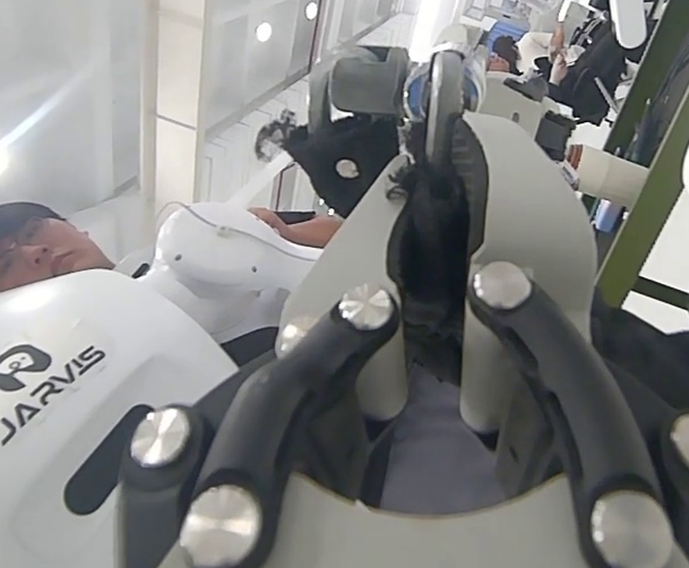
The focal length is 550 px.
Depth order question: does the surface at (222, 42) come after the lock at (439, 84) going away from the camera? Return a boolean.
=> True
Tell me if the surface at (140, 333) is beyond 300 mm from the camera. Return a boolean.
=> True
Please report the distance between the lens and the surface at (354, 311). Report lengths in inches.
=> 3.5 in
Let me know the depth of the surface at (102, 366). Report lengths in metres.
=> 0.384 m
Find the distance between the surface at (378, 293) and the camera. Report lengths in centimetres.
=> 9.0 cm
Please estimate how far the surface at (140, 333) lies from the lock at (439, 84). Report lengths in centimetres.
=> 35.0 cm
